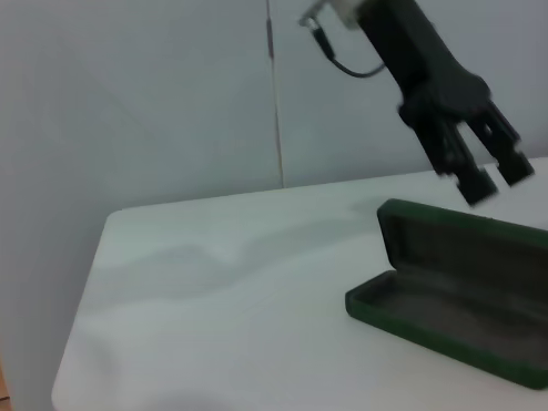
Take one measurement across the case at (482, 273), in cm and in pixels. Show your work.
True size ≈ 11.2 cm
Endpoints: (451, 357), (502, 222)
Apparent size = sqrt((502 - 451)^2 + (357 - 222)^2) = 144 px
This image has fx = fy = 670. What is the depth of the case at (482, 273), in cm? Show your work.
Depth = focal length * true size / apparent size = 670 * 11.2 / 144 = 52.1 cm
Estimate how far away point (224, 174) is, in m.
0.842
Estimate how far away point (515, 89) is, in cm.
85.5
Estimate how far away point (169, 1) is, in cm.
75.5
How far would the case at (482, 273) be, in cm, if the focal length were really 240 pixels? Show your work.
Depth = focal length * true size / apparent size = 240 * 11.2 / 144 = 18.7 cm
